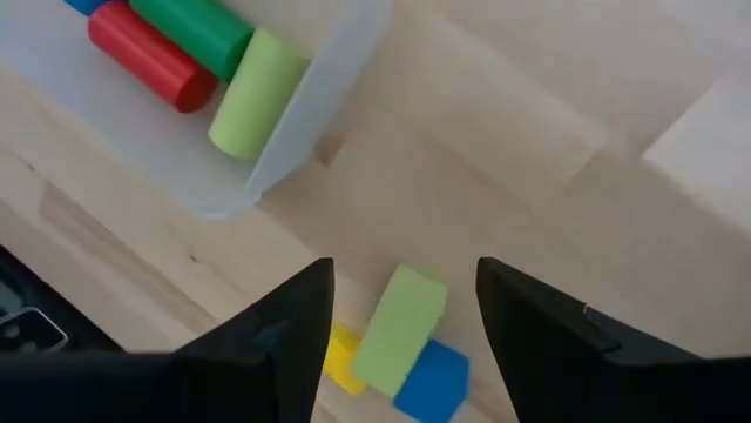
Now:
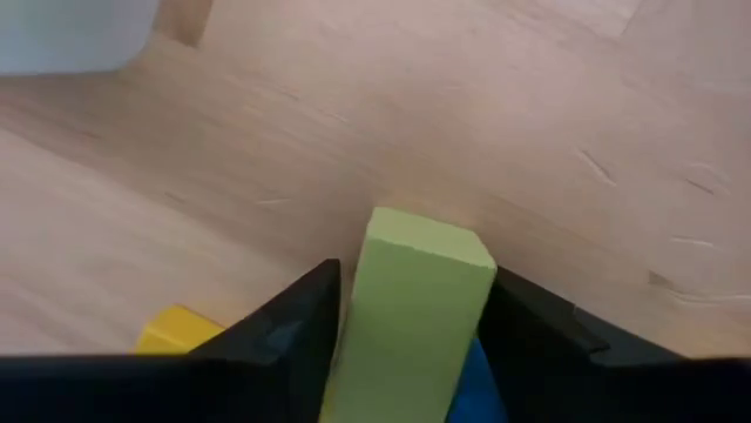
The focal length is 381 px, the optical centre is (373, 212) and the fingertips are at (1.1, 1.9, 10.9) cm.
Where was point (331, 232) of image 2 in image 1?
[376, 272]
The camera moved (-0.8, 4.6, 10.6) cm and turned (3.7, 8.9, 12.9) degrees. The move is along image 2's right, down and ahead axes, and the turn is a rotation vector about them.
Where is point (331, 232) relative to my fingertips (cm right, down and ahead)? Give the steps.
Match in image 1: (376, 272)
Lens distortion: small
With the camera's turn undone = (376, 272) rotated by (-3.7, -8.9, -12.9) degrees = (333, 302)
Parallax in y = 302 − 232 = 70 px
Pixels from centre = 302 − 212 = 90 px
Depth = (focal length × move down − pixels from centre × move ahead) ÷ parallax = (381 × 4.6 − 90 × 10.6) ÷ 70 = (1752.6 − 954) ÷ 70 = 798.6 ÷ 70 = 11.4 cm
Right of the camera = (x − centre x) × depth ÷ focal length = (331 − 373) × 11.4 ÷ 381 = -1.3 cm
Down from the camera = (y − centre y) × depth ÷ focal length = (232 − 212) × 11.4 ÷ 381 = 0.6 cm
Offset = (right, down, depth) − fingertips = (-1.3, 0.6, 11.4) − (1.1, 1.9, 10.9) = (-2.4, -1.3, 0.5) cm
Between the fingers? maybe
